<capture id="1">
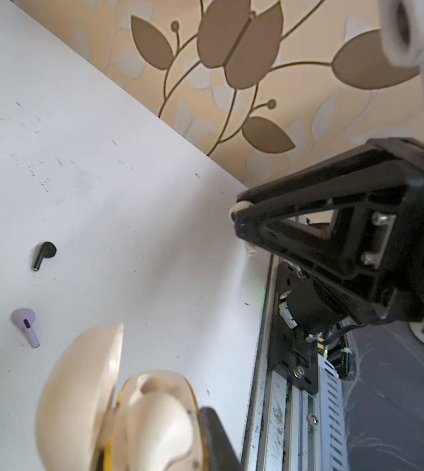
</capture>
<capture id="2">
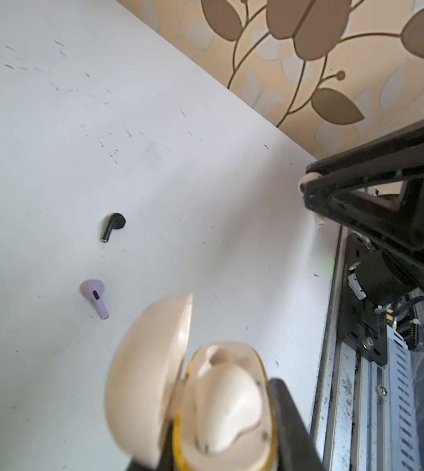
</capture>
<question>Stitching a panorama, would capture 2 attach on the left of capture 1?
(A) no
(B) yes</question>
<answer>(B)</answer>
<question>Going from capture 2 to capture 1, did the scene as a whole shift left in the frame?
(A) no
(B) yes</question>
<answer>(B)</answer>
